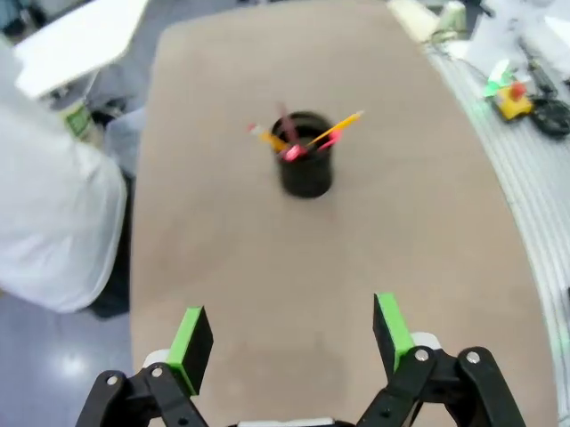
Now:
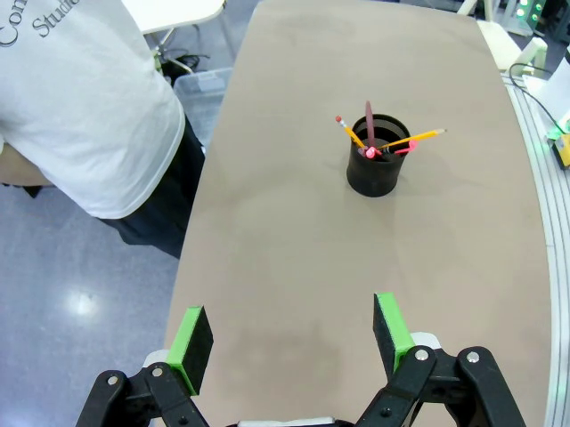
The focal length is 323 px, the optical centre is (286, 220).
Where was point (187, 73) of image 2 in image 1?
[117, 117]
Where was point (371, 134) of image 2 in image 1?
[293, 135]
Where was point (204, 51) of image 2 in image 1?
[130, 90]
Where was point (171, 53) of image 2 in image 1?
[98, 100]
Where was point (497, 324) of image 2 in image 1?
[475, 295]
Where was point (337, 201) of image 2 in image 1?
[275, 211]
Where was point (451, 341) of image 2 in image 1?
[430, 326]
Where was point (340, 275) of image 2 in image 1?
[295, 287]
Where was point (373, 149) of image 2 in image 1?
[295, 150]
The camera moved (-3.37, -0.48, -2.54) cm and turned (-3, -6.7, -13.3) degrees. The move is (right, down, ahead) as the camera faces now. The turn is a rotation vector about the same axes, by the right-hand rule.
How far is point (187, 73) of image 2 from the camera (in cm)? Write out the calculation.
Same point in image 1: (117, 117)
Lens distortion: too large to triangulate
Depth by eye ≈ 180.1 cm
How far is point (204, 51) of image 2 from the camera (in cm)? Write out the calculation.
Same point in image 1: (130, 90)
Lens distortion: too large to triangulate
Depth by eye ≈ 210.7 cm
